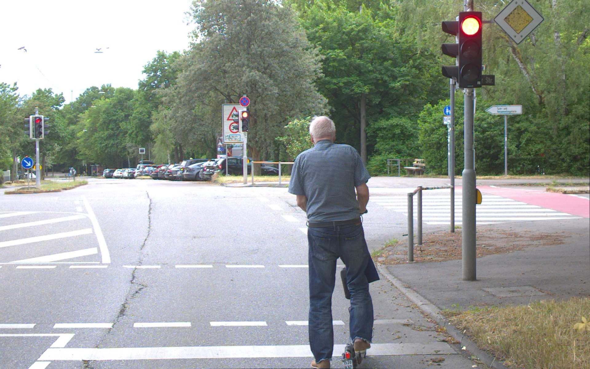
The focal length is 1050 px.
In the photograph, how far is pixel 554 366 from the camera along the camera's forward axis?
6693mm

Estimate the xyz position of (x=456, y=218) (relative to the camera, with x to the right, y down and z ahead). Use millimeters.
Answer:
(3650, 837, 23521)

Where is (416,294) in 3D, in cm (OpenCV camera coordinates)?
(136, 124, 1158)

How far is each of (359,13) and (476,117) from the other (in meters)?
17.8

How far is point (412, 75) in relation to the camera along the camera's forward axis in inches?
2412

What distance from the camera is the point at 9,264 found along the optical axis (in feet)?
47.3

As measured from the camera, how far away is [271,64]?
168 feet

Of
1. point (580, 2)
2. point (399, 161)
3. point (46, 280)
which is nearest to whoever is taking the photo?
point (46, 280)

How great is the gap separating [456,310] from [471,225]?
11990 mm

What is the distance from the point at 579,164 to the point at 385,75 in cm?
1960

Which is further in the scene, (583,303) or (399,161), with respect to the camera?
(399,161)

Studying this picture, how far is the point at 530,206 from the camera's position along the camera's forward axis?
88.3 feet

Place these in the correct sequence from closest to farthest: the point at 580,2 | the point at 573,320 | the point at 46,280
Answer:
the point at 573,320 → the point at 46,280 → the point at 580,2

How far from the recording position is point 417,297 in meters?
11.4

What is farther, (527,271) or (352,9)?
(352,9)

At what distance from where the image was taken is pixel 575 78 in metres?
44.1

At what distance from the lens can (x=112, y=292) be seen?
38.8 feet

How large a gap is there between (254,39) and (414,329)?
4278 centimetres

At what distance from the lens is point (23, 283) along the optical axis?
1253 cm

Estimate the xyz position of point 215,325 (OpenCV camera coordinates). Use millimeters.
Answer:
(-706, 1312, 9601)

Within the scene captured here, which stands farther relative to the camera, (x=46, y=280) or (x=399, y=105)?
(x=399, y=105)

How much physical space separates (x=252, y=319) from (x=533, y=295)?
3067 mm

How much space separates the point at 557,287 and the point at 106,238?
9.31 metres
